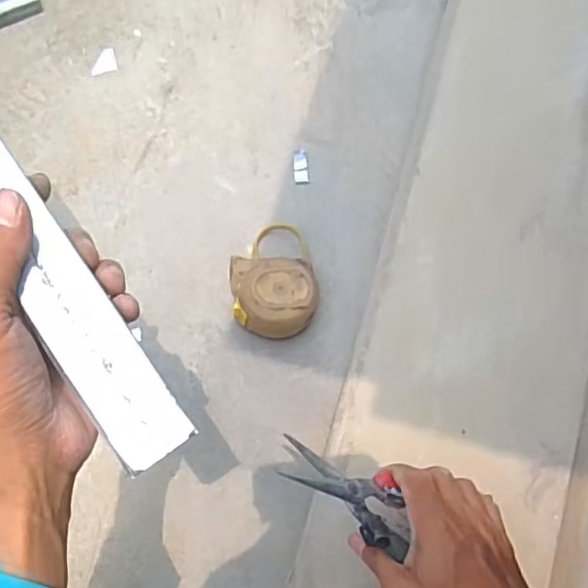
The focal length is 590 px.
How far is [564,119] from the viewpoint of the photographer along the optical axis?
29.29 inches

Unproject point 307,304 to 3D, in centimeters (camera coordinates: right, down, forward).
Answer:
(0.7, 1.5, 58.1)

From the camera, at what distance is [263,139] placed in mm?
716

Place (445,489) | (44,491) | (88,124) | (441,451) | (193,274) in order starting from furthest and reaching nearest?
(88,124)
(193,274)
(441,451)
(445,489)
(44,491)

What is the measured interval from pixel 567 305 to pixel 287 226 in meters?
0.265

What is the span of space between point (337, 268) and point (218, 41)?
318mm

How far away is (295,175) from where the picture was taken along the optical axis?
0.700 meters

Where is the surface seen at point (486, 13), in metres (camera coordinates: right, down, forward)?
(0.184, -0.279, 0.796)

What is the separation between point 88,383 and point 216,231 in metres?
0.420

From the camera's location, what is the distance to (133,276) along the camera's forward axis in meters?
0.613

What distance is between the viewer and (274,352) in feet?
1.962

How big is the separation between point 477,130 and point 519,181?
0.071 meters

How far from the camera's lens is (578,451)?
22.98 inches

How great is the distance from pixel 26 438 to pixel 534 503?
46.6 cm

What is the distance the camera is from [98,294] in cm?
26.0

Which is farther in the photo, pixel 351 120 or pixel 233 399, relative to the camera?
pixel 351 120

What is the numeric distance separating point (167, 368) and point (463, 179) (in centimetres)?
34.4

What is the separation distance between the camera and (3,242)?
238mm

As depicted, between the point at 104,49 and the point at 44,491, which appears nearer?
the point at 44,491

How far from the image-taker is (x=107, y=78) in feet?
2.406

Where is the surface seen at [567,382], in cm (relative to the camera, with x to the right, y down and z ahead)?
(23.4, 8.9, 60.6)

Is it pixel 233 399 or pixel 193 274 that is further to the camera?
pixel 193 274

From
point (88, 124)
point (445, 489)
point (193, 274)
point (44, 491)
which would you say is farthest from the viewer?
point (88, 124)
